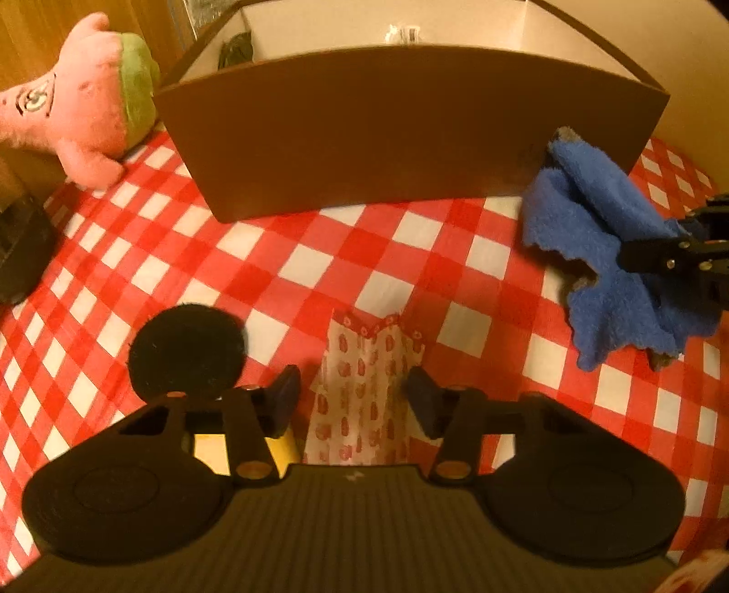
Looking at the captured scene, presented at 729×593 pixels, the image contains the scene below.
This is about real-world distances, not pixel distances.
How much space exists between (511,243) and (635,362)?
0.122 meters

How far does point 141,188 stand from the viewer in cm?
27.5

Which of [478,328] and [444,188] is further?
[444,188]

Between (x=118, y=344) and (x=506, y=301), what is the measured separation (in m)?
0.264

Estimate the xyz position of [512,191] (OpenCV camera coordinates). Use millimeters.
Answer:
(119, -74, 227)

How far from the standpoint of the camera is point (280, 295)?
0.208 meters

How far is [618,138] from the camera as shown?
17.1 centimetres

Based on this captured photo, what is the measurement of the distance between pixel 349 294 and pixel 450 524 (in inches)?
6.47

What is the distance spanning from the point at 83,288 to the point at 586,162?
0.380m

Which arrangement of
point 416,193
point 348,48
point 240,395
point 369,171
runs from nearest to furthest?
point 240,395 < point 348,48 < point 369,171 < point 416,193

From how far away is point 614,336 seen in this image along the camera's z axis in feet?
0.465

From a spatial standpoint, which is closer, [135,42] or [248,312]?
[248,312]

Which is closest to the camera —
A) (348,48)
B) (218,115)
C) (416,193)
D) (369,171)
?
(348,48)

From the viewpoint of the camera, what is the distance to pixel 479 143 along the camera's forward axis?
0.188 m

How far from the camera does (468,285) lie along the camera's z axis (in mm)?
201

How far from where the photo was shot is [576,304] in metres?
0.169

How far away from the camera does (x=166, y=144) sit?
12.02 inches

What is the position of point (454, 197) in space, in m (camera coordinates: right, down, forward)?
(0.073, -0.068, 0.233)

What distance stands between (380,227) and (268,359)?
113 millimetres

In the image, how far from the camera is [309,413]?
0.563 feet

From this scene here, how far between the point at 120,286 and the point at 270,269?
129 mm

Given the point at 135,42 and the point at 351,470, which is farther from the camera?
the point at 135,42

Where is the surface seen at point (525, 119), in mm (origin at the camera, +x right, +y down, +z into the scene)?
(105, -105, 169)
